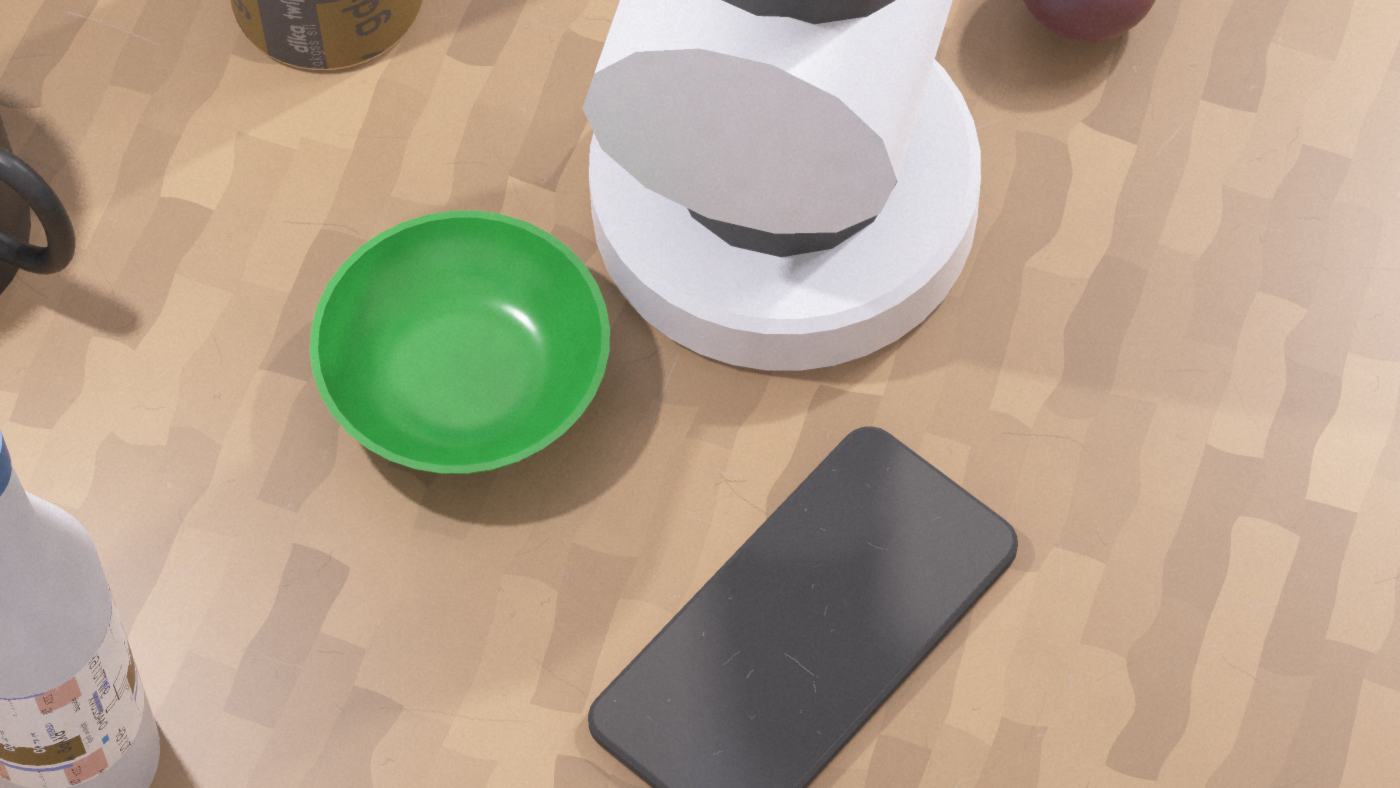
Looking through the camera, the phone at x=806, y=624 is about 1.38 m away.
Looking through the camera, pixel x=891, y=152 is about 1.30 m away.
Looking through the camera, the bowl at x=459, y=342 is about 1.44 m away.
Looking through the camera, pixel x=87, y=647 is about 1.25 m away.
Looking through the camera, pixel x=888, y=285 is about 1.41 m away.
